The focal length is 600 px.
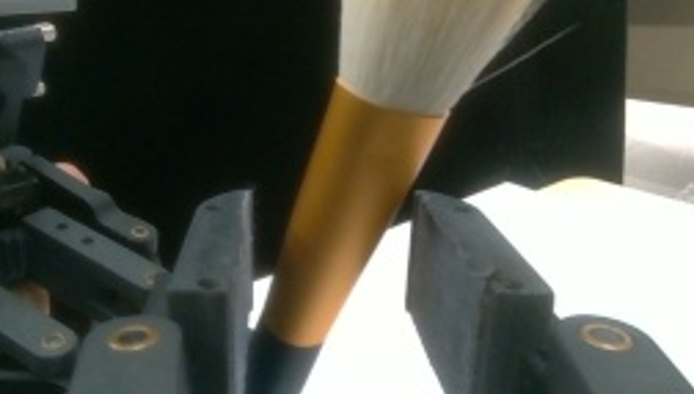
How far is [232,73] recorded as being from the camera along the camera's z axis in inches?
45.60

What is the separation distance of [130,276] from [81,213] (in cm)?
3.4

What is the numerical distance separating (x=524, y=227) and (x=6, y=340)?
49.5 centimetres

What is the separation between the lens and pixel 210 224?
87 millimetres

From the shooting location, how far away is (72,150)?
104.3 cm

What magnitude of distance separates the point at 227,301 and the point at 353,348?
369 mm

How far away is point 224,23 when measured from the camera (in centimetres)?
113.1

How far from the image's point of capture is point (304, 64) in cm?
123.5

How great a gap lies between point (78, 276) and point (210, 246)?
0.094 m

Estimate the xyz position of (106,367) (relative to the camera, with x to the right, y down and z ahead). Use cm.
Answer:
(-2.5, 1.8, 6.0)

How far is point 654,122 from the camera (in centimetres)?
257.4

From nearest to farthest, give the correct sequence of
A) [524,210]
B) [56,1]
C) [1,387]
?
[1,387] < [56,1] < [524,210]

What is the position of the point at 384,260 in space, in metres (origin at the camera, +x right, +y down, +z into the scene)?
(0.031, 0.056, 0.539)

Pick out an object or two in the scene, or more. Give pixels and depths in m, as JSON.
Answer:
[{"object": "ferrule", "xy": [342, 210], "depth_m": 0.089}]

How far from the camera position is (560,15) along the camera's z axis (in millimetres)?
1333

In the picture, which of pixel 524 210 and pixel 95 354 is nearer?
pixel 95 354

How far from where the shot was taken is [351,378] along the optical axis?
396mm

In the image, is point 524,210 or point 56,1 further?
point 524,210
